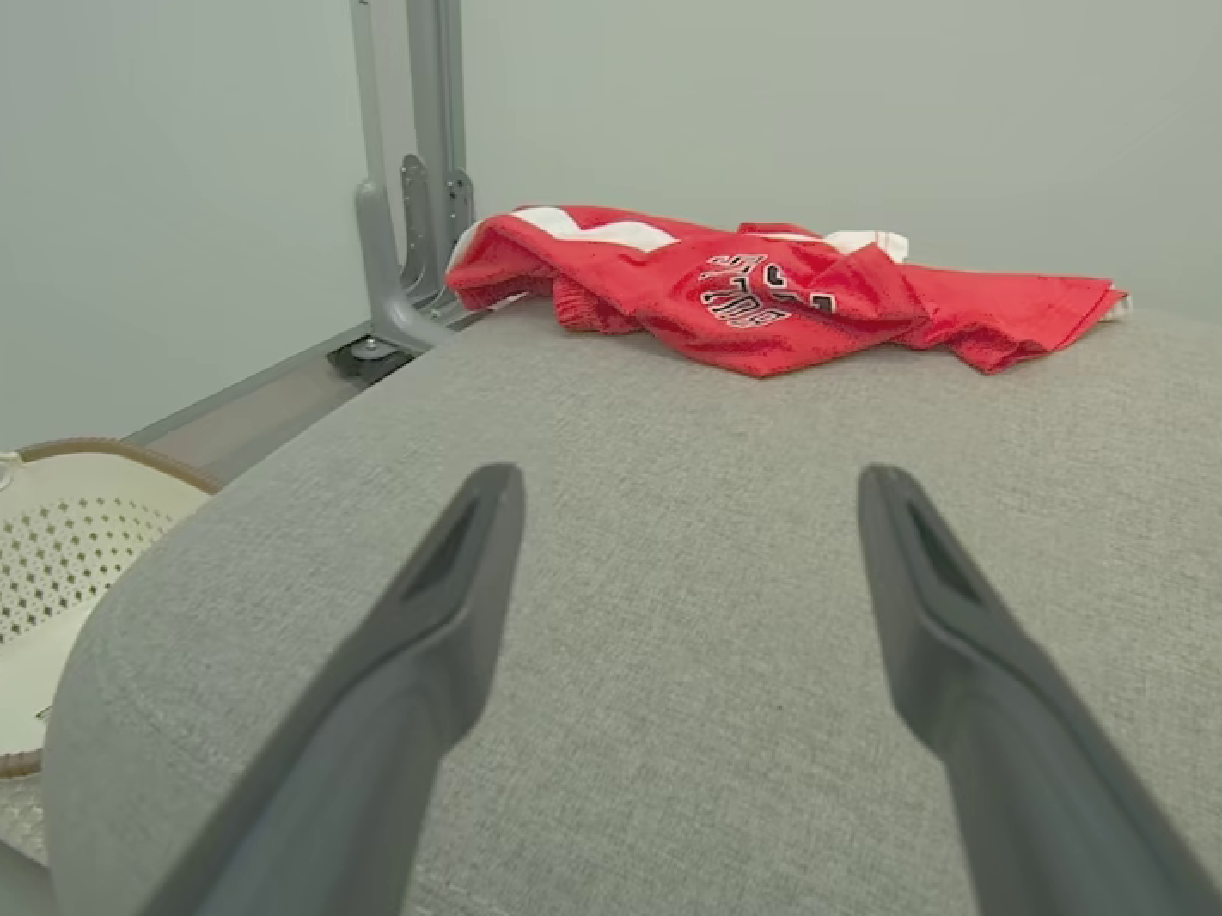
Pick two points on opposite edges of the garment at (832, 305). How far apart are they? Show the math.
Physical span: about 34.1 cm
Edges: (449, 272), (1086, 328)
Span in pixels = sqrt((1086 - 449)^2 + (328 - 272)^2) = 639 px
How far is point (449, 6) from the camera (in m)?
0.955
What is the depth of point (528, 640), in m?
0.257
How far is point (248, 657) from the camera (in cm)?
25.8
